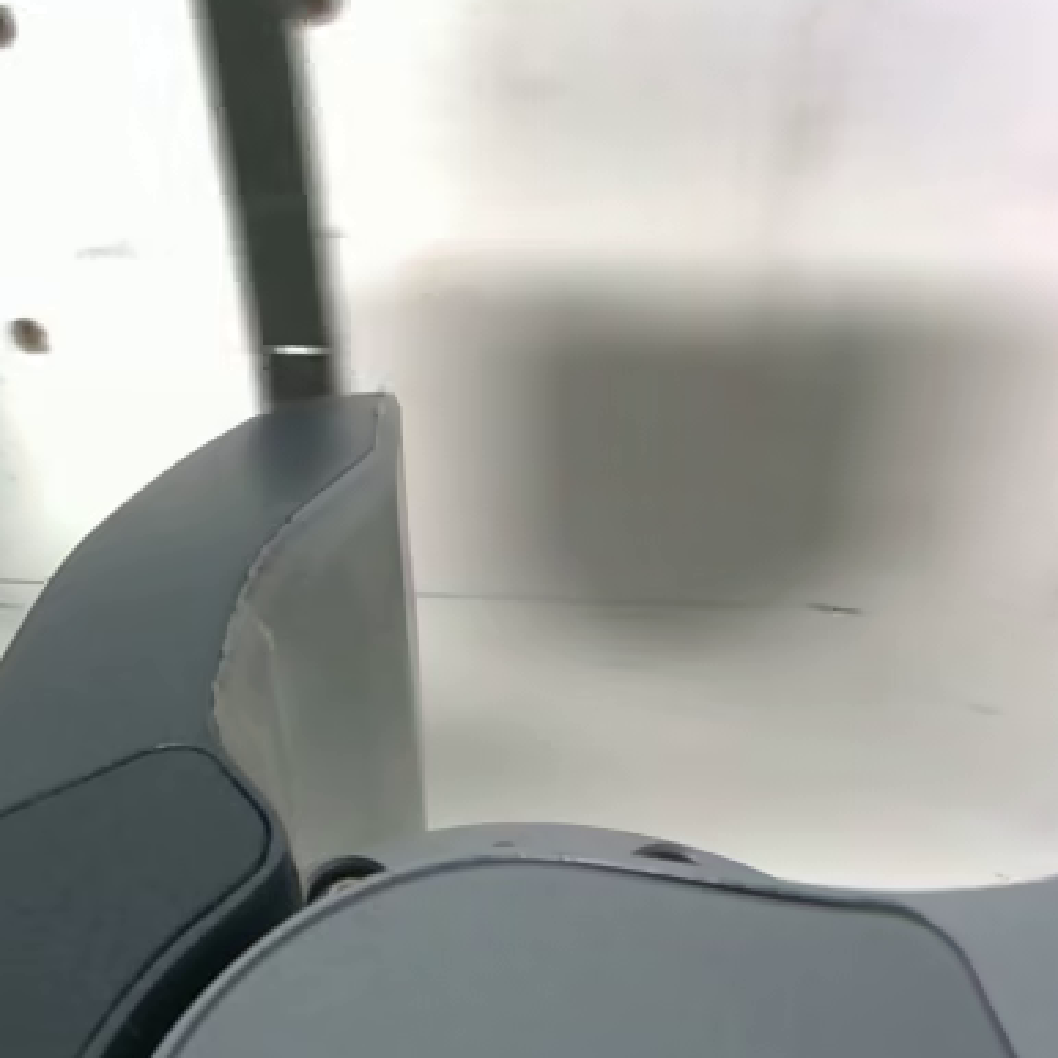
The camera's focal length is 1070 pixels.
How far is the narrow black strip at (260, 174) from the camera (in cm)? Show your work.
Physical size: about 1.8 cm
Opposite edges: (225, 179), (309, 168)
Size in the image = sqrt((309 - 225)^2 + (179 - 168)^2) = 85 px
Distance from the camera = focal length * physical size / size in the image = 1070 * 1.8 / 85 = 22.7 cm
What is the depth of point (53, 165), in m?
0.222
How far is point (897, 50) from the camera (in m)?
0.190
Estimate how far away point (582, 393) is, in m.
0.236
